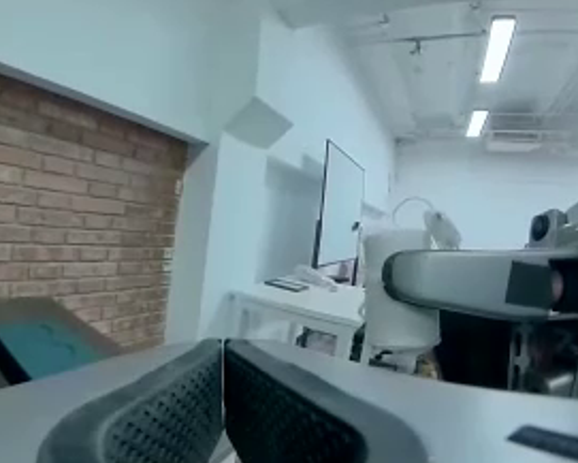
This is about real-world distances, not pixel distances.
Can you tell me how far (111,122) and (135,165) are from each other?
0.20m

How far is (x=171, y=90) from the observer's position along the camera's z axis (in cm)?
111.1

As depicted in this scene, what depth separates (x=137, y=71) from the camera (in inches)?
37.20

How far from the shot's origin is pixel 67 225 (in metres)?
0.91

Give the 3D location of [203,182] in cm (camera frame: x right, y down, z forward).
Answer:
(-36.9, -21.1, 135.9)

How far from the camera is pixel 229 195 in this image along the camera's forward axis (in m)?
1.44

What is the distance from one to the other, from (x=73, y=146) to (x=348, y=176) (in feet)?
7.42

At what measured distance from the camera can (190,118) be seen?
48.39 inches

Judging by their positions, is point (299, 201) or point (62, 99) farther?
point (299, 201)

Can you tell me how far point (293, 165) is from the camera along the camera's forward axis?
221.7cm

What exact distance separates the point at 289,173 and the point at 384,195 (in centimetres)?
367.0

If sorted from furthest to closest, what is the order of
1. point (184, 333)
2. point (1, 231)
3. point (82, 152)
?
point (184, 333) > point (82, 152) > point (1, 231)

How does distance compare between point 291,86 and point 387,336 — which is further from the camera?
point 291,86

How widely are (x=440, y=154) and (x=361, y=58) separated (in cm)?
287.6

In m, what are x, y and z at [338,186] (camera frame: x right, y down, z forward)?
(0.387, -0.343, 2.531)

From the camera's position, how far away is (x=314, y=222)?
2.75 meters

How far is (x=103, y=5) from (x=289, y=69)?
97.8 centimetres

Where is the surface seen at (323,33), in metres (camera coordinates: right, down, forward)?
(0.375, -1.792, 2.652)

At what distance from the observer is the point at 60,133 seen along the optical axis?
2.755 ft

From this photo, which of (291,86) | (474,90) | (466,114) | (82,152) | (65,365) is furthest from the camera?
(466,114)

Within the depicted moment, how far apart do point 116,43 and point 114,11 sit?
0.12 meters

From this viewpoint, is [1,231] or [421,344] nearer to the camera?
[421,344]

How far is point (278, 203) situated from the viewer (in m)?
2.16
